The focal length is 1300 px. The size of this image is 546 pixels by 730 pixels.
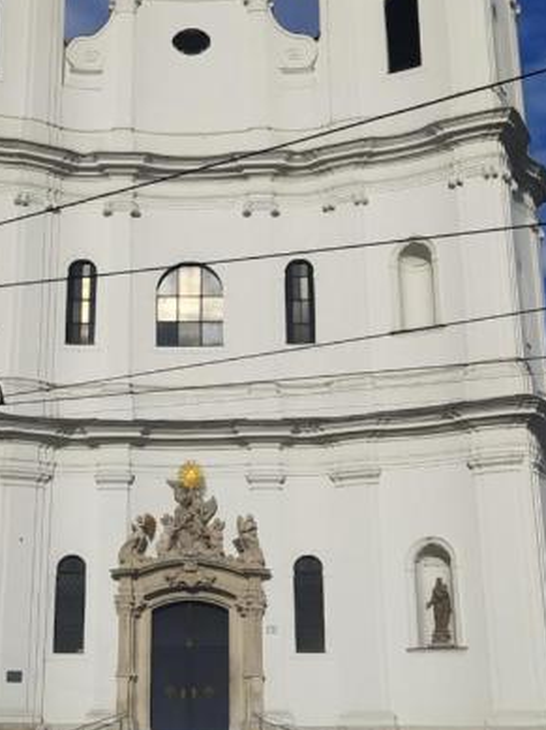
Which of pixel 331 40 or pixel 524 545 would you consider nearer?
pixel 524 545

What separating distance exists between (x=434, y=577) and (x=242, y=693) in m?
5.11

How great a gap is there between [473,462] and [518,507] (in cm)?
143

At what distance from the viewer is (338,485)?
31135mm

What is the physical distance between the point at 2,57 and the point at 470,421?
598 inches

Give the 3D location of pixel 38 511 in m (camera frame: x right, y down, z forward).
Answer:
(-5.50, 3.42, 30.41)

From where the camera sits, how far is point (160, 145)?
3405 centimetres

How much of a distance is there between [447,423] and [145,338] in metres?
7.80

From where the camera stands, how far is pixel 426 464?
30.6m

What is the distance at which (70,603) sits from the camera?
30401 mm

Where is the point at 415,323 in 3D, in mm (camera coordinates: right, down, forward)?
(3486, -1032, 32194)

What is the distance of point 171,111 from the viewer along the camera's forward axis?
34.5m

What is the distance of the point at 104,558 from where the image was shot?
3073cm

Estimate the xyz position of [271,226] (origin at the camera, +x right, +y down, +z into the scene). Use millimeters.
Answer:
(-54, -3591, 33490)

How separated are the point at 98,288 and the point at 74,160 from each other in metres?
3.40

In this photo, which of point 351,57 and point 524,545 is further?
point 351,57

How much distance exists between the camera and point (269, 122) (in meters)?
34.2

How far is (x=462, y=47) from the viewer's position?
32695mm

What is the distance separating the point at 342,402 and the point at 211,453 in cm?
341

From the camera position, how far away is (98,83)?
113ft
